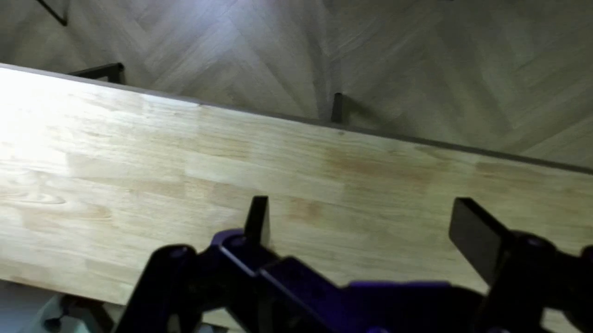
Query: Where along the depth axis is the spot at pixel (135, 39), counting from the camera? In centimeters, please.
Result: I'd say 138.0 cm.
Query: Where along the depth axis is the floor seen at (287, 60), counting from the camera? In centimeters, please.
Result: I'd say 132.6 cm.
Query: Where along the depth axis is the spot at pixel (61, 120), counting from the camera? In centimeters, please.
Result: I'd say 59.5 cm.
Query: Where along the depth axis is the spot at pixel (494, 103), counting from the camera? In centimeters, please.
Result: I'd say 128.9 cm.
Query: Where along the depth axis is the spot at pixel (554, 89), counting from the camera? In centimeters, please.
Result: I'd say 124.1 cm.
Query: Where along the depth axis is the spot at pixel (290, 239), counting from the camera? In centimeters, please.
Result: I'd say 64.4 cm.
